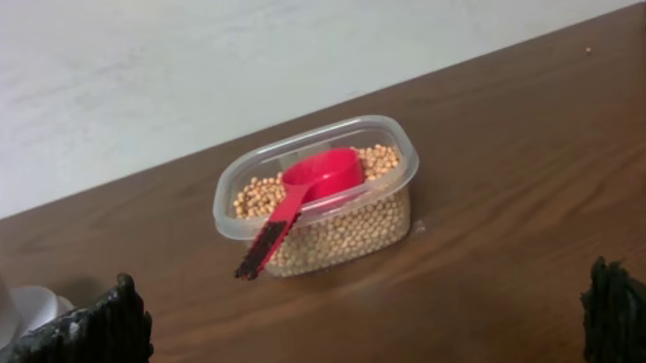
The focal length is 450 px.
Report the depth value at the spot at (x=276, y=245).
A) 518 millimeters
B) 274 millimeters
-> B
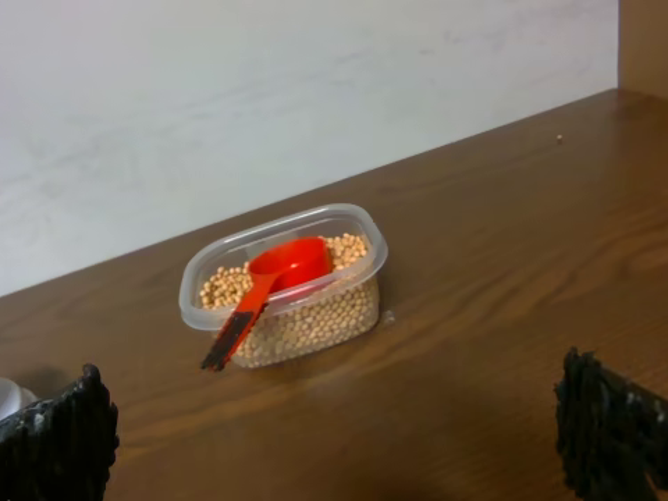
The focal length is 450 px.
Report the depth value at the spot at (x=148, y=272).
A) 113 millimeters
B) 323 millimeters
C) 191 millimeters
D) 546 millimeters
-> D
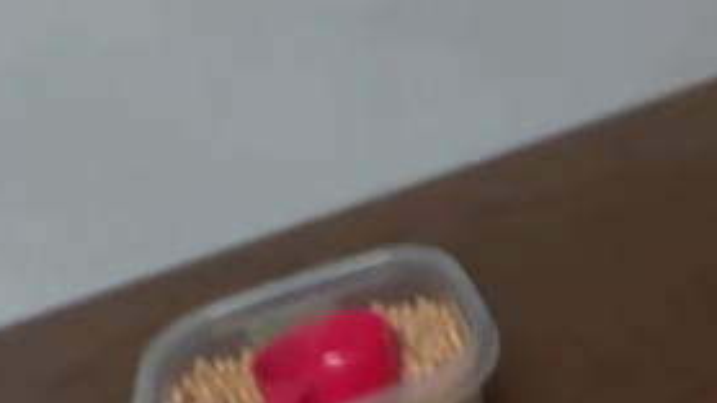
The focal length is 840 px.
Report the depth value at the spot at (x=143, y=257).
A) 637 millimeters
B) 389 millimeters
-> A
